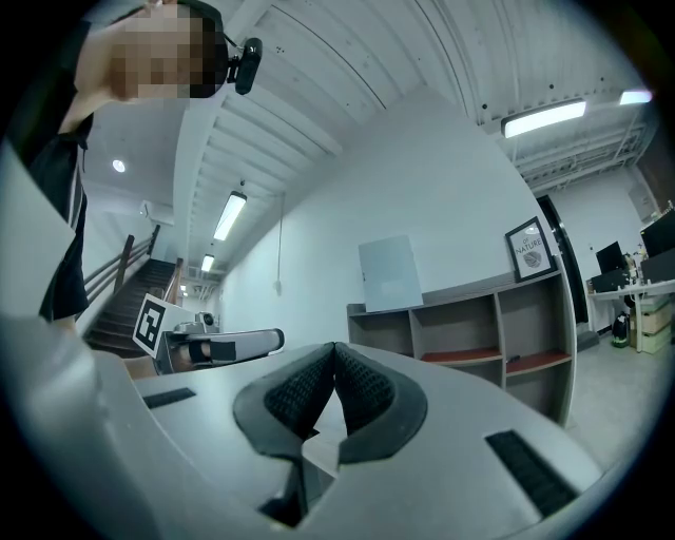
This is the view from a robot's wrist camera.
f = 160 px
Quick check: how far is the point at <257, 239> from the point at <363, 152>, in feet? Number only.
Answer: 6.5
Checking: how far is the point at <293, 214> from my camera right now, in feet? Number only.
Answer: 5.4
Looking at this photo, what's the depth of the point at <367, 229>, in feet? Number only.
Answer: 3.1
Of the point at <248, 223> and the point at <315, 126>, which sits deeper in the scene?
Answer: point at <248, 223>
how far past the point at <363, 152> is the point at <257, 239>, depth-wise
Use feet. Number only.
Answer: 4.0
